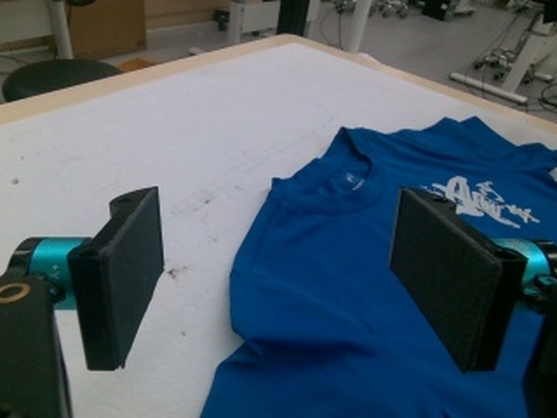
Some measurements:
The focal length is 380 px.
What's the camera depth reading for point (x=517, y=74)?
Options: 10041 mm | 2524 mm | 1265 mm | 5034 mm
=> 2524 mm
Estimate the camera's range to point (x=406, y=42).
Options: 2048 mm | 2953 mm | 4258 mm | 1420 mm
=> 2953 mm
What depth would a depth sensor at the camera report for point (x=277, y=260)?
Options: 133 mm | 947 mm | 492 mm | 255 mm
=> 255 mm
